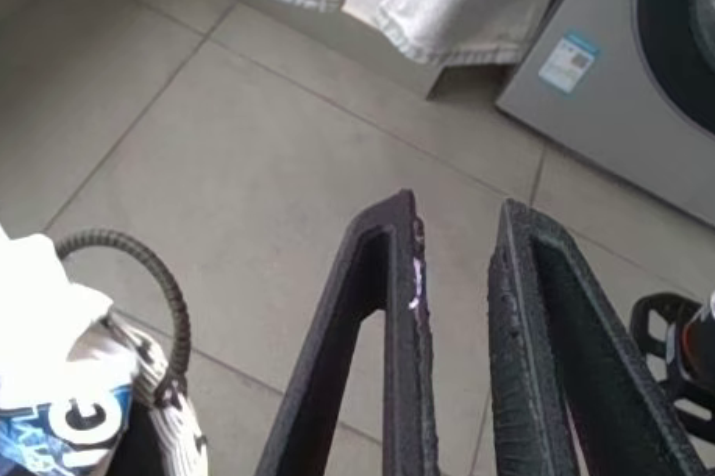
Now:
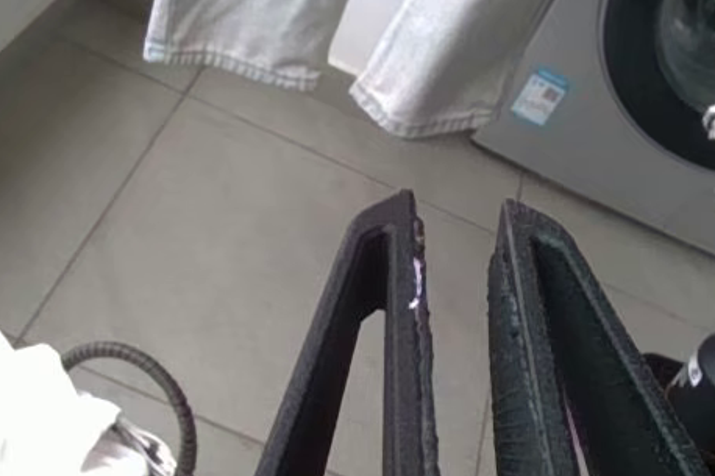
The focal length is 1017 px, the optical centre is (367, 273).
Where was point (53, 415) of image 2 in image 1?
[43, 303]
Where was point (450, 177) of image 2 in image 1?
[470, 137]
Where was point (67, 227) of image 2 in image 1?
[77, 155]
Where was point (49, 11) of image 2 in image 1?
out of view
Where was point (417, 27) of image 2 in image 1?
out of view
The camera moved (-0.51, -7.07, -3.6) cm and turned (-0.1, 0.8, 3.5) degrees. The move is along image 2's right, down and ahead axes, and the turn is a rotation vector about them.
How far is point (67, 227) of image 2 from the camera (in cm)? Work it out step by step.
Match in image 1: (77, 155)
Lens distortion: small
Without the rotation = (77, 155) rotated by (0.1, -0.8, -3.5) degrees = (55, 171)
Parallax in y = 171 − 227 = -56 px
Pixels from centre = 171 − 273 = -102 px
Depth = (focal length × move down − pixels from centre × move ahead) ÷ parallax = (1017 × (-7.07) − (-102) × (-3.6)) ÷ (-56) = (-7190.19 − 367.2) ÷ (-56) = -7557.39 ÷ (-56) = 135.0 cm
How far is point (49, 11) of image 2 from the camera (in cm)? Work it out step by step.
Match in image 1: out of view, so can't triangulate
Depth by eye ≈ 155.8 cm
